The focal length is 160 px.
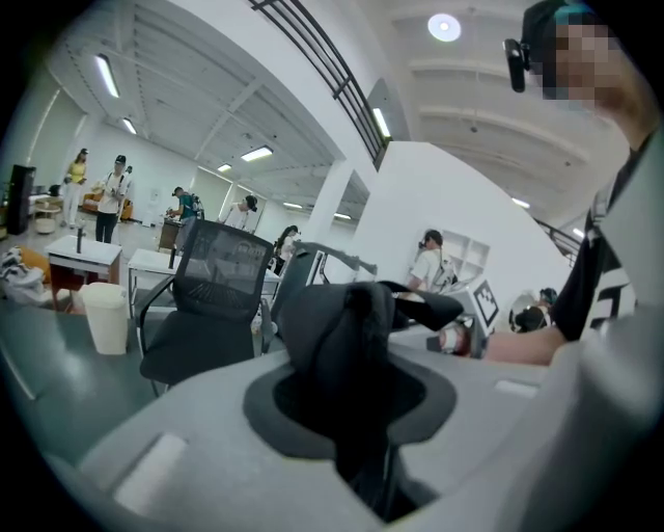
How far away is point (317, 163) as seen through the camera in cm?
282.7

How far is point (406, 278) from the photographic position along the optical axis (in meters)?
2.275

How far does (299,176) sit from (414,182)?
2460 mm

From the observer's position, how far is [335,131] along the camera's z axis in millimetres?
1632

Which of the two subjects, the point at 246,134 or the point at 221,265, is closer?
the point at 221,265

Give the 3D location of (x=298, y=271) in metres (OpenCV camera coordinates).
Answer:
(-0.400, 0.078, 1.518)

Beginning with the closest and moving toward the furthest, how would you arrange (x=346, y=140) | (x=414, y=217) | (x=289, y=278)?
(x=289, y=278) < (x=346, y=140) < (x=414, y=217)

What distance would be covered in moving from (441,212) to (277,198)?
5.322 m

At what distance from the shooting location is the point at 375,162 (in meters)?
2.858

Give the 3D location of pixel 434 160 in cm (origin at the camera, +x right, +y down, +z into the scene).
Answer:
(174.7, -189.3, 229.9)

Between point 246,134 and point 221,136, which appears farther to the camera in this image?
point 221,136

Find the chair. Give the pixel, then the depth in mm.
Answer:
[202,313], 685 mm

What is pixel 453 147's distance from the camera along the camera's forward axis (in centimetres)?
231.9

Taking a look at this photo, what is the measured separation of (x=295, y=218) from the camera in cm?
563.3

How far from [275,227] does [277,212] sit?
578mm

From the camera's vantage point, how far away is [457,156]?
7.568 feet

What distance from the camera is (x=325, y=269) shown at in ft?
4.717

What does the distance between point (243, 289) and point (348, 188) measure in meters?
3.418

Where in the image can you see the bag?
[348, 354]
